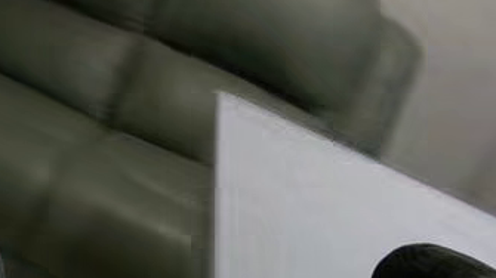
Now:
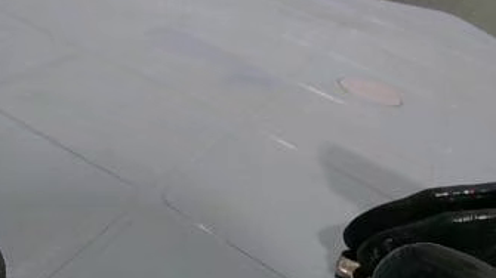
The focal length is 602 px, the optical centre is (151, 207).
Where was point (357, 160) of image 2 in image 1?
out of view
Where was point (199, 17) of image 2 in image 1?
hidden
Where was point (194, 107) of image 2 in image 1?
out of view
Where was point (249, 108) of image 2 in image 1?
out of view
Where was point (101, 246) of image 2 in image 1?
out of view
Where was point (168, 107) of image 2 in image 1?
out of view
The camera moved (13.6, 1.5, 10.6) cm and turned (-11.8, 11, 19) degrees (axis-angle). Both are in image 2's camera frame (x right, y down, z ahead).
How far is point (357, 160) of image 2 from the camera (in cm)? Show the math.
Same point in image 1: out of view, so can't triangulate
Depth ≈ 32.6 cm
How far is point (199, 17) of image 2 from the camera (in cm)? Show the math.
Same point in image 1: hidden, so can't triangulate
Depth ≈ 51.7 cm
